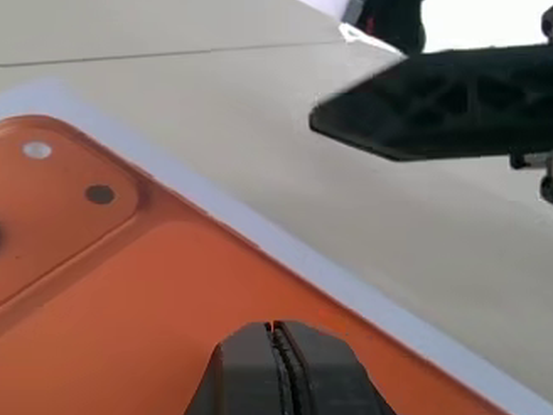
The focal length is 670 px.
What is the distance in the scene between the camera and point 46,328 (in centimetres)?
12.3

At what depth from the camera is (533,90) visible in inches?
7.38

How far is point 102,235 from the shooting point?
150 mm

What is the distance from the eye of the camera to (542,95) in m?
0.187

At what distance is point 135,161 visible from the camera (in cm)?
18.7

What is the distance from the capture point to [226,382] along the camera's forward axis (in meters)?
0.073

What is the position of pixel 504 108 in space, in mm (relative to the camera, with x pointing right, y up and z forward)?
(60, 26, 187)

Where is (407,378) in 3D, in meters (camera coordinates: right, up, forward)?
(0.030, -0.040, 0.153)

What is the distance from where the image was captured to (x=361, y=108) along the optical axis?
185 millimetres

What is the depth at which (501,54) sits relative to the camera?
18.8 cm

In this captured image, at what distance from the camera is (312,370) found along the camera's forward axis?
7.6cm
